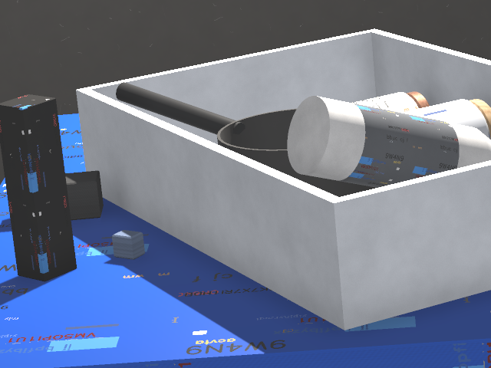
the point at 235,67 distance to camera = 2.31 meters
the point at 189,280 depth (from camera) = 1.93 meters
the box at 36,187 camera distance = 1.94 meters
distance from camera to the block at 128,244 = 2.00 meters
